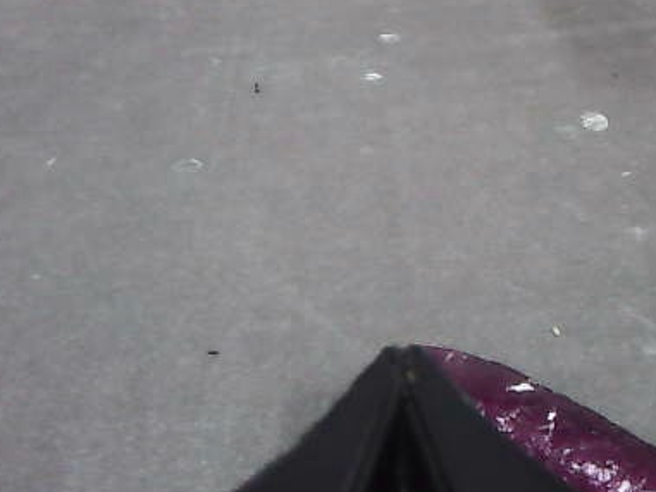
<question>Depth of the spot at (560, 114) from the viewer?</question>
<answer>~45.2 cm</answer>
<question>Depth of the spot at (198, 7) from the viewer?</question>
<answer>~63.7 cm</answer>
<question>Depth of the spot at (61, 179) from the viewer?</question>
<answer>~42.4 cm</answer>
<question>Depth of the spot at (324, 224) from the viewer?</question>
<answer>~37.4 cm</answer>
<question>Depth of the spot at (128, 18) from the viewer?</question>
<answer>~62.1 cm</answer>
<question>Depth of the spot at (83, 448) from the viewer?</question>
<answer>~27.6 cm</answer>
